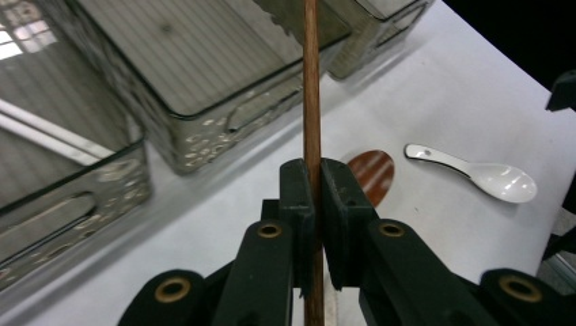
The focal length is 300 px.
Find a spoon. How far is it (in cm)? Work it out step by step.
Location: (503, 179)
Opposite edges: (404, 154), (535, 191)
Apparent size = √((535 - 404)² + (191 - 154)²) = 136 px
True size ≈ 13.5 cm
Depth = focal length · true size / apparent size = 300 · 13.5 / 136 = 29.8 cm
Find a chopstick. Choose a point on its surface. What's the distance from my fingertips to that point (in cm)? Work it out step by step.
Where the fingertips would meet: at (312, 183), depth ≈ 11.4 cm
Chopstick: at (21, 122), depth ≈ 19.0 cm
Forward = object depth - fingertip depth = 19.0 - 11.4 = 7.6 cm
Right of the fingertips ≈ -18.2 cm
Down from the fingertips ≈ -3.4 cm
Total distance = √(forward² + right² + down²) = √(7.6² + (-18.2)² + (-3.4)²) = 20.0 cm
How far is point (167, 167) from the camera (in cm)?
21.2
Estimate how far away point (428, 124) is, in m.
0.317
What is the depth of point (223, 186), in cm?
21.9
